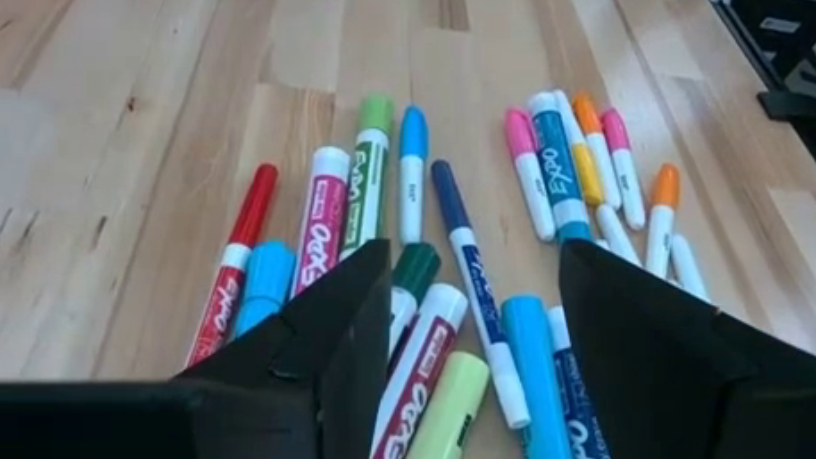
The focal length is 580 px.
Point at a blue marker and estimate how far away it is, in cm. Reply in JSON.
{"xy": [506, 379], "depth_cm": 22.0}
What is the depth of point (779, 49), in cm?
67.5
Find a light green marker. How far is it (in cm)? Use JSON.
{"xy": [375, 118], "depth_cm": 30.2}
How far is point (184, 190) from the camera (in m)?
0.266
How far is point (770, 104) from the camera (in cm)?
40.9
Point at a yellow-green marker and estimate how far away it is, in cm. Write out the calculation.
Position in the image: (454, 404)
Opposite edges: (423, 414), (468, 433)
Size in the image = √((468 - 423)² + (433 - 414)²) = 49 px
Actual size ≈ 1.7 cm
Depth = focal length · actual size / size in the image = 580 · 1.7 / 49 = 20.1 cm
